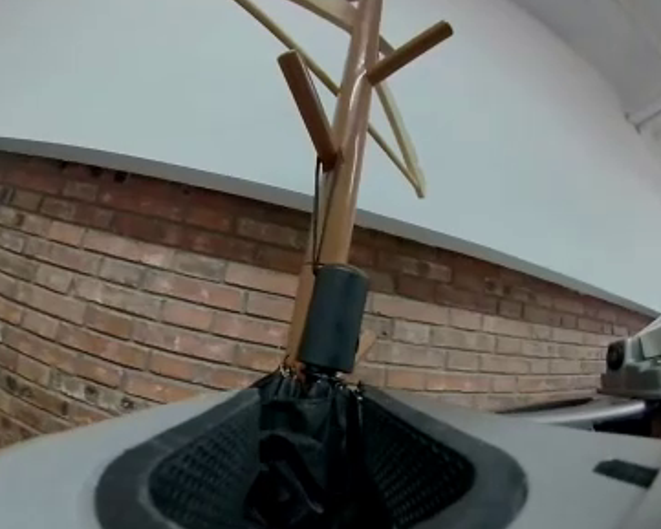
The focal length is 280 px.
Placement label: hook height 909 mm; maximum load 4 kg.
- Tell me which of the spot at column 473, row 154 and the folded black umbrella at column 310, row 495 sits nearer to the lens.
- Looks like the folded black umbrella at column 310, row 495.
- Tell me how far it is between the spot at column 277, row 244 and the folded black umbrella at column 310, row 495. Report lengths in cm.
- Just about 57.4 centimeters.
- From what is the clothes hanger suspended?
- The wooden coat stand
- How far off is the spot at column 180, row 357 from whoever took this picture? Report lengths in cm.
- I'd estimate 54.0 centimeters.
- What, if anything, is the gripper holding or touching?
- Nothing that can be clearly seen
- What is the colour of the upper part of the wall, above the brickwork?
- White
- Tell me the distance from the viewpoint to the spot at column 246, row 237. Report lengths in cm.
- 62.3 centimeters or so.
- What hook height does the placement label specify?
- The label specifies a hook height of 909 mm.
